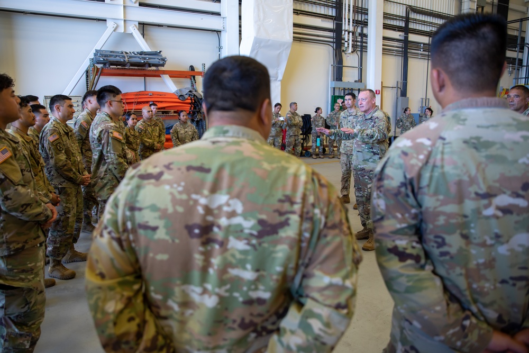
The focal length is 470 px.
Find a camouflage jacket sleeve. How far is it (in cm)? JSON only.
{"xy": [61, 159], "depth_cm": 445.4}
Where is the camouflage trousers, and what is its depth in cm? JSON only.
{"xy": [65, 222], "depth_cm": 439.5}
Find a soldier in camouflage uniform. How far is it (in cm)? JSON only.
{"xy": [64, 186], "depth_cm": 454.6}
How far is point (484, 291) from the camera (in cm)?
213.3
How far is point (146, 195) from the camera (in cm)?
196.3
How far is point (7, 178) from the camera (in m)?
2.872
